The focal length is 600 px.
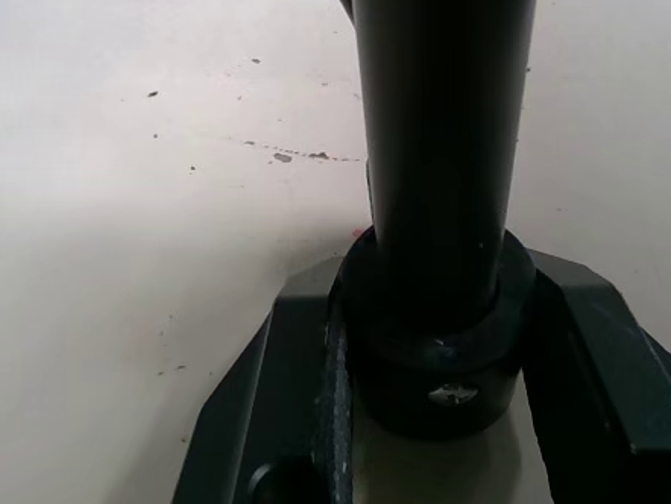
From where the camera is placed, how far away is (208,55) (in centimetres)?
16.0

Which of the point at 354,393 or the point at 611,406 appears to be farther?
the point at 354,393

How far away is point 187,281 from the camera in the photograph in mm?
116

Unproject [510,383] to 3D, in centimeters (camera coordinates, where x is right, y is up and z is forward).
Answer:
(2.4, -1.8, 8.2)

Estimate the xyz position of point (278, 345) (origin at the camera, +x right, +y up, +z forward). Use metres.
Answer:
(-0.006, -0.010, 0.069)

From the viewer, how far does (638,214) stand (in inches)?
4.75

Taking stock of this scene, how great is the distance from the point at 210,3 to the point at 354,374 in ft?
0.435

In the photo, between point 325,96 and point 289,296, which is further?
point 325,96

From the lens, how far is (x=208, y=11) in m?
0.172

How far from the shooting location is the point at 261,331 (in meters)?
0.073

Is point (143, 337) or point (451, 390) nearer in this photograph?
point (451, 390)

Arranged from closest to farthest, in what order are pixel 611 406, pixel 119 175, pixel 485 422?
pixel 611 406 → pixel 485 422 → pixel 119 175

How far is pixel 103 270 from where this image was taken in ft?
0.388

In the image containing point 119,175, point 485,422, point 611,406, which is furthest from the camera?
point 119,175

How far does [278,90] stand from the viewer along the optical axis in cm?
14.8

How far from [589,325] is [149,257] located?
0.084 metres

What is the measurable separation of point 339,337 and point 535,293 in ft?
0.088

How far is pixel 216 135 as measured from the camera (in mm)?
140

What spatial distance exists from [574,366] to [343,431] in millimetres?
28

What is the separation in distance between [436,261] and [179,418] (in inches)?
2.16

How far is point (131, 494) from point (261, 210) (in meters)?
0.056

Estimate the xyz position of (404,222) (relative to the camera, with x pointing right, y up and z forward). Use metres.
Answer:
(0.008, 0.003, 0.066)

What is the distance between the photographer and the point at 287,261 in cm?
11.7
